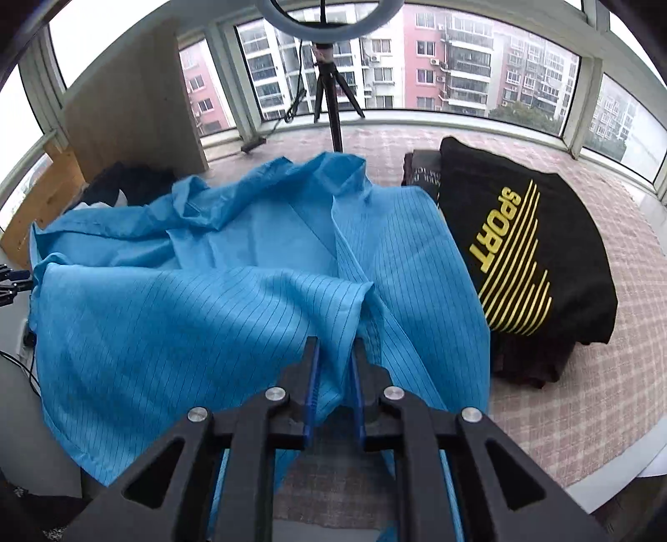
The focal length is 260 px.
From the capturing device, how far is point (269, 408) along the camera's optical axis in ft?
0.23

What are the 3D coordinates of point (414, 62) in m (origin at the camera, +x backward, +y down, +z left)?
(-0.396, -0.467, -0.175)

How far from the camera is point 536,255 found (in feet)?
0.65

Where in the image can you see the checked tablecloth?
(584,396)

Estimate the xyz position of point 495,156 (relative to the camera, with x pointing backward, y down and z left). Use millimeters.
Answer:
(-274, -164, -220)

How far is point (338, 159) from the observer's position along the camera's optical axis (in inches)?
12.07

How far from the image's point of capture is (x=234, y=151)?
541 millimetres

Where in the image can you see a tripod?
[329,96]

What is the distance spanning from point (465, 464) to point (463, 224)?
21.6 centimetres

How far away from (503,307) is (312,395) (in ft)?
0.60

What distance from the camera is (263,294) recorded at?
15.2 cm

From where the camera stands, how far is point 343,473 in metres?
0.19

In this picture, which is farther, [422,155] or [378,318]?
[422,155]

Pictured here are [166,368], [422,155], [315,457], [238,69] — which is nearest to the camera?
[166,368]

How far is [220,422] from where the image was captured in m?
0.07

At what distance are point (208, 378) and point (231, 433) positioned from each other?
0.09m

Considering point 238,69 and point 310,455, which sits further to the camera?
point 238,69

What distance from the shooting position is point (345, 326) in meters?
0.12

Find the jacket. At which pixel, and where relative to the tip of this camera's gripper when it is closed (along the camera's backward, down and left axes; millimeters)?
(188, 325), offset (-9, -6, 92)

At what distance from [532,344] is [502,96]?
592 mm
